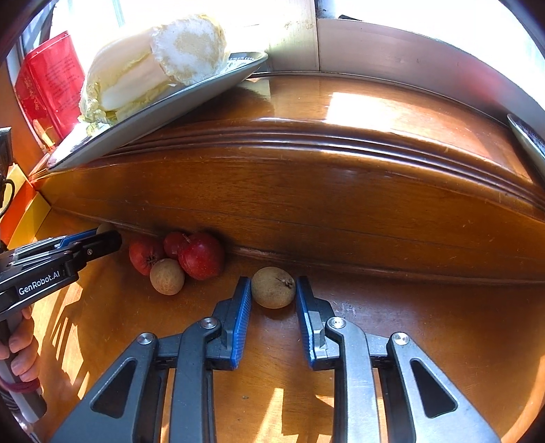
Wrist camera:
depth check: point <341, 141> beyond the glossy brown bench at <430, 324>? no
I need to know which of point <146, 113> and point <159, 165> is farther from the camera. point <159, 165>
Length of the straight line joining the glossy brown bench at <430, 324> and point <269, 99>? approximately 6.8 inches
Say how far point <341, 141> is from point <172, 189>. approximately 3.9 inches
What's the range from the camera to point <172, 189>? approximately 4.7 inches
